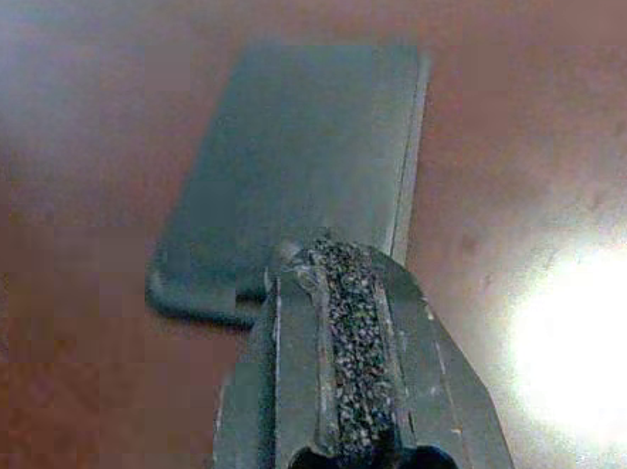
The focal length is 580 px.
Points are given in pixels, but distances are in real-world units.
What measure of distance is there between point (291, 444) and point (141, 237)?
0.108 meters

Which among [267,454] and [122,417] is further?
[122,417]

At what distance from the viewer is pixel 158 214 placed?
0.532 feet

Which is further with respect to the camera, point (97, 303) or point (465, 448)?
point (97, 303)

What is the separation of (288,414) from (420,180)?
105 millimetres

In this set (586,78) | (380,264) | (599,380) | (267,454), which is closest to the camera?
(267,454)

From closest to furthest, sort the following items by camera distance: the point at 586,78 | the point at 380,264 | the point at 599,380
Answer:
the point at 380,264
the point at 599,380
the point at 586,78

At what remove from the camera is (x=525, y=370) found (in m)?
0.131

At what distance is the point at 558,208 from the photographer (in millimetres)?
152

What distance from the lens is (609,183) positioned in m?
0.155

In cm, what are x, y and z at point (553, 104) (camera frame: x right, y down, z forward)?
(7.1, -3.9, 17.2)

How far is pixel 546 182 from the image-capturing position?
15.7 cm

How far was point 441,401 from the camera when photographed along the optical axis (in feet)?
0.227

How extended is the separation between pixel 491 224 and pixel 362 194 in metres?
0.034

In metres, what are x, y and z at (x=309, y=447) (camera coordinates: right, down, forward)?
(-0.001, 0.023, 0.064)

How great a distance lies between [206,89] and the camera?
0.628 ft

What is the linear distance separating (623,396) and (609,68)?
0.102m

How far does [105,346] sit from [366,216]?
74mm

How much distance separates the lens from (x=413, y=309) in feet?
0.268

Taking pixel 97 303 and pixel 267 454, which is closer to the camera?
pixel 267 454

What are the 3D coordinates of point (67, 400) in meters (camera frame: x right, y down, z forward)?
(-0.059, 0.040, 0.137)

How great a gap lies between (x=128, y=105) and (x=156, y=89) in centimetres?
1.1

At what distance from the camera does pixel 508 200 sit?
0.155 metres
